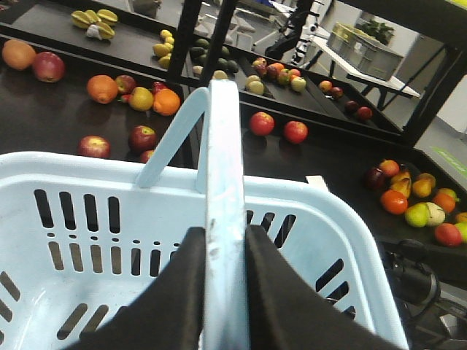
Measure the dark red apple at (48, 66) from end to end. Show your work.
True span ≈ 9.2 cm
Edges: (48, 52), (48, 82)
Span in the image = 82 - 52 = 30 px
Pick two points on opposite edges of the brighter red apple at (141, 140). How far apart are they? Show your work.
True span ≈ 7.2 cm
Edges: (128, 140), (155, 140)
Span in the image = 155 - 128 = 27 px
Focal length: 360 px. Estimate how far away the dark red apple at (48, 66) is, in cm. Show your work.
Depth = focal length × true span / span in the image = 360 × 9.2 / 30 = 110.4 cm
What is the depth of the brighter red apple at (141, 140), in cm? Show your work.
Depth = focal length × true span / span in the image = 360 × 7.2 / 27 = 96.0 cm
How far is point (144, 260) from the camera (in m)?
0.30
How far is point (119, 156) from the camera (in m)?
0.96
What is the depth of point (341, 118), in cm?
169.3
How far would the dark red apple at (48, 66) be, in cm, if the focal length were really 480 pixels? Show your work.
Depth = focal length × true span / span in the image = 480 × 9.2 / 30 = 147.2 cm
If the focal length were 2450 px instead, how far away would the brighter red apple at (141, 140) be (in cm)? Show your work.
Depth = focal length × true span / span in the image = 2450 × 7.2 / 27 = 653.3 cm
